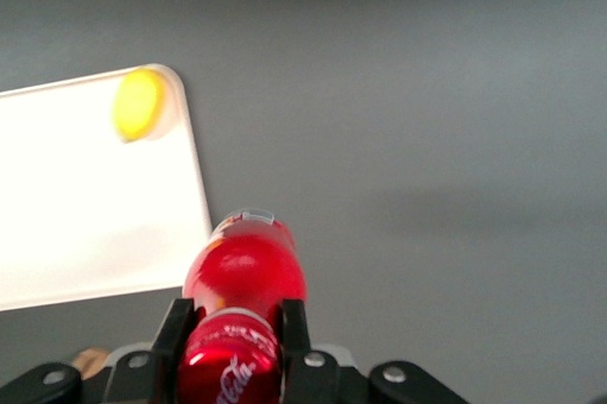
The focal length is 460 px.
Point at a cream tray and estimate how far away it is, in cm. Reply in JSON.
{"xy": [42, 202], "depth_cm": 55.7}
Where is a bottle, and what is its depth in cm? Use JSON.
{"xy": [241, 269], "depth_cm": 16.5}
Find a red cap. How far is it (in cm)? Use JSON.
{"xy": [228, 390], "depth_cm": 11.6}
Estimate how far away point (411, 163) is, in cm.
53.2
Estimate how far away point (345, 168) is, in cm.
53.6
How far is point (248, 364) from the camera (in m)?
0.12
